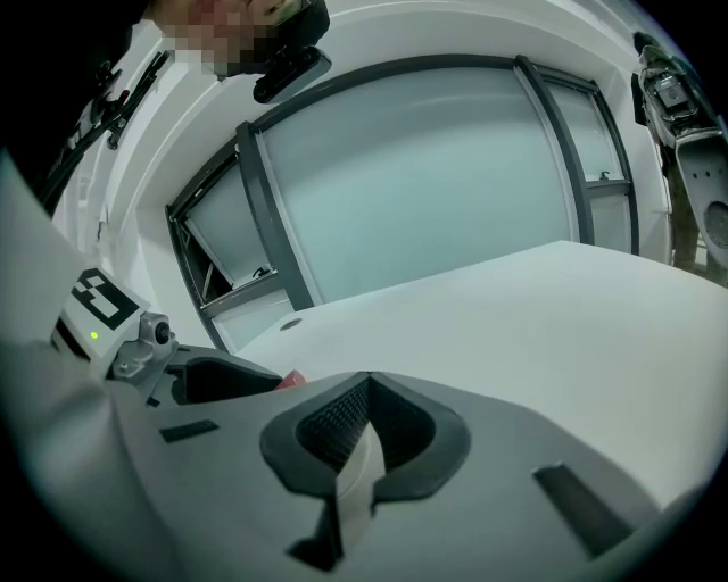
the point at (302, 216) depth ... 74 cm
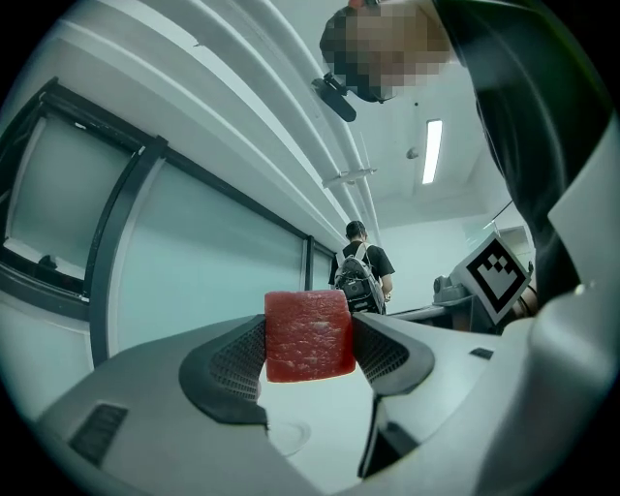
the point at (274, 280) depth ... 119 cm
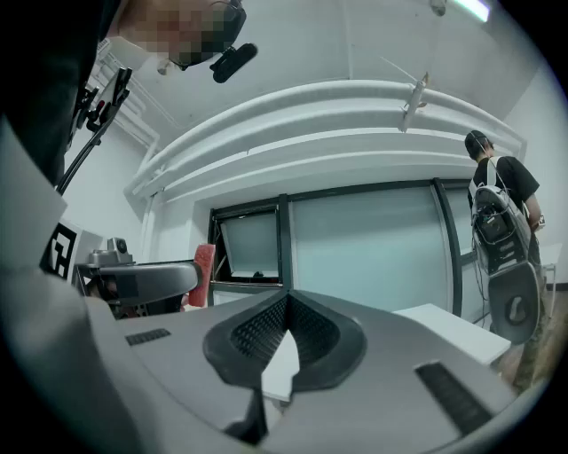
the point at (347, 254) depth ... 102 cm
